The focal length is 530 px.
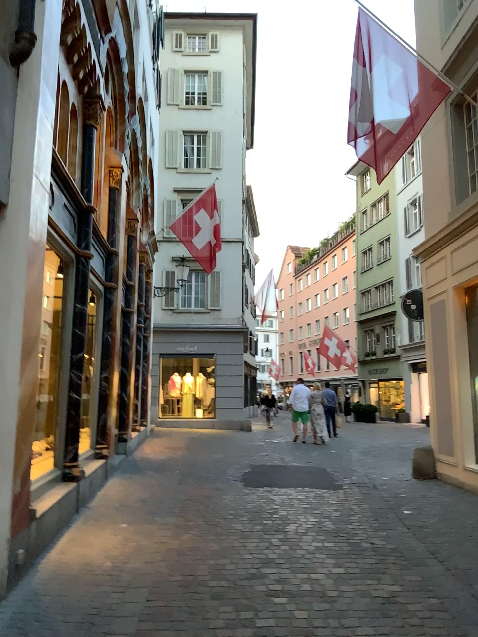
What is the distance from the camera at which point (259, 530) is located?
4.87 m

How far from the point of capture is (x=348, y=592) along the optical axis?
11.7 feet

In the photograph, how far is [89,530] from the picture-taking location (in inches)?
191

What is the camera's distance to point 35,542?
172 inches

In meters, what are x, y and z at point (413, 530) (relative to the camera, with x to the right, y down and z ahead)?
(1.64, 2.04, 4.95)

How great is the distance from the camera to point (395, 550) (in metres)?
4.40

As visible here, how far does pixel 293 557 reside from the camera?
4.18 metres

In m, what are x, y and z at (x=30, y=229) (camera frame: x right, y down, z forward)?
(-1.40, -0.56, 3.57)

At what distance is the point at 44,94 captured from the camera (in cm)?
400

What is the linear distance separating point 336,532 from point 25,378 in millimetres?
3049

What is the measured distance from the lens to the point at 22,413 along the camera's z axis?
3.65 metres

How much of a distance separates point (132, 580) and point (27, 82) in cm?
349

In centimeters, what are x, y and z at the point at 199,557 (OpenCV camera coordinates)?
(-31, 194, 419)

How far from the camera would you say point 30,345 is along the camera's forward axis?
12.0 feet
